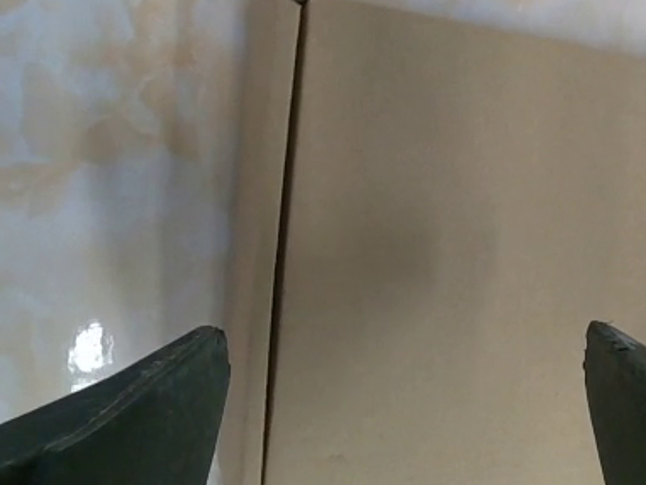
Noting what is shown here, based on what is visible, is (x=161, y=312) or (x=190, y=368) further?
(x=161, y=312)

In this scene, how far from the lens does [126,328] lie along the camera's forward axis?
18.2cm

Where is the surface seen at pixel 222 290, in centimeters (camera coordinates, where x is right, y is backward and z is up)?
(-2.7, -18.8, -1.4)

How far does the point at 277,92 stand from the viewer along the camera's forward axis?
147mm

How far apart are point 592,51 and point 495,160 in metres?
0.042

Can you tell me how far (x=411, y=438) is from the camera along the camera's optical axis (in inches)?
7.31

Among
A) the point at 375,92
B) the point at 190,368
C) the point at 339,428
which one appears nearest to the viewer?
the point at 190,368

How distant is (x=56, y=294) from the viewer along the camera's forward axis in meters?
0.173

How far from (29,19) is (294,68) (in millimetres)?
60

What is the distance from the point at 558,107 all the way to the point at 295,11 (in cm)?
7.8

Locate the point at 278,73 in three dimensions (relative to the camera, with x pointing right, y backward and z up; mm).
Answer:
(-9, -146, 36)

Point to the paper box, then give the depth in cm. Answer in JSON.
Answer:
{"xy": [511, 307], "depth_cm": 18.6}

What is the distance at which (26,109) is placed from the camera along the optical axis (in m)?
0.160

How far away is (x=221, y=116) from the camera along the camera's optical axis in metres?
0.176

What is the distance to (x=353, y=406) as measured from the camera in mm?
175

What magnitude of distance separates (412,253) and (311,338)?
0.034 meters

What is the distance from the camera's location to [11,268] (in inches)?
6.60

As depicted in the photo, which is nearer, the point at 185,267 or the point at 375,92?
the point at 375,92
